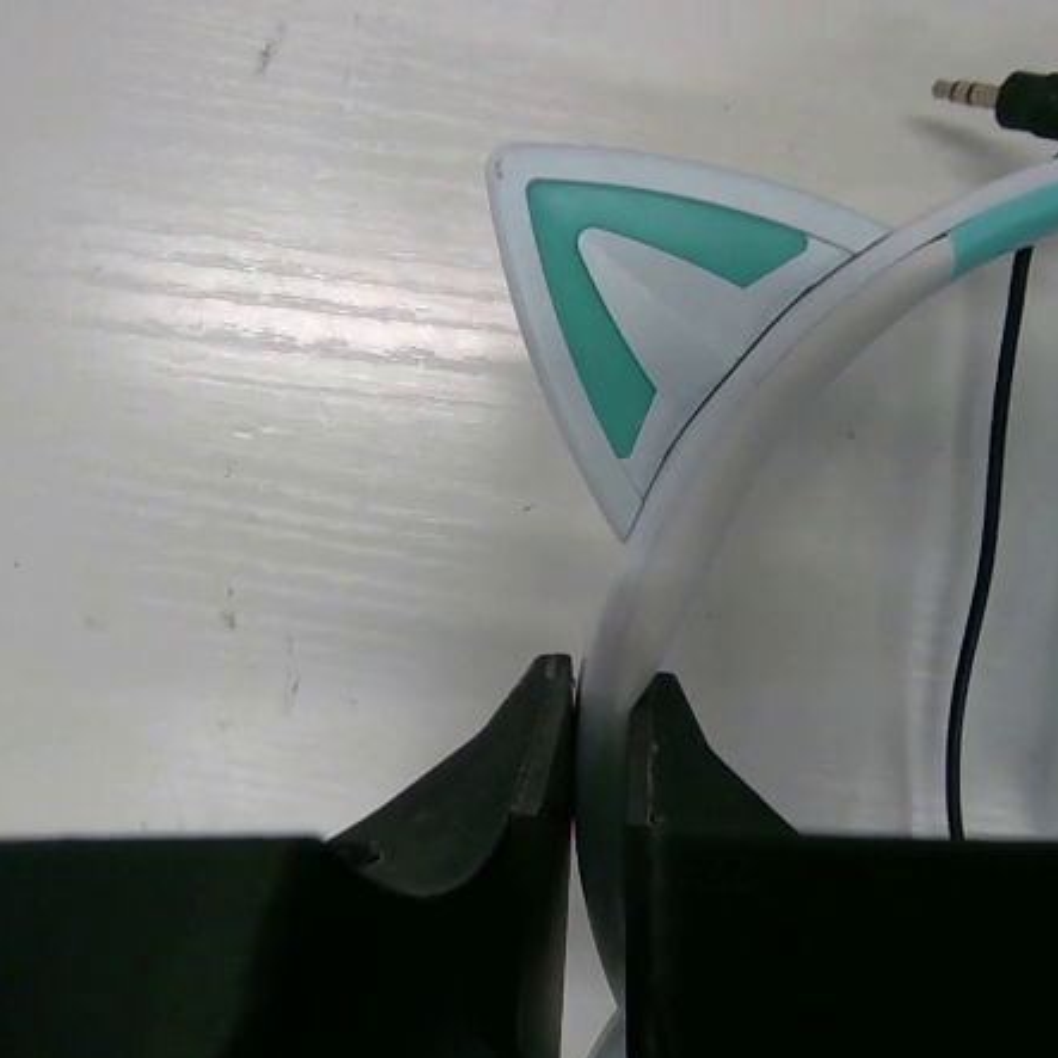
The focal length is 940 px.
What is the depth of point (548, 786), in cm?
9.9
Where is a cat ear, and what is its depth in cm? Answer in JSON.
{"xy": [653, 268], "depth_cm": 12.0}
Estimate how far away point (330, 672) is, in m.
0.173
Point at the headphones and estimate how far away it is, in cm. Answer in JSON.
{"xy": [689, 297], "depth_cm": 12.1}
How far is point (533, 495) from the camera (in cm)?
17.0
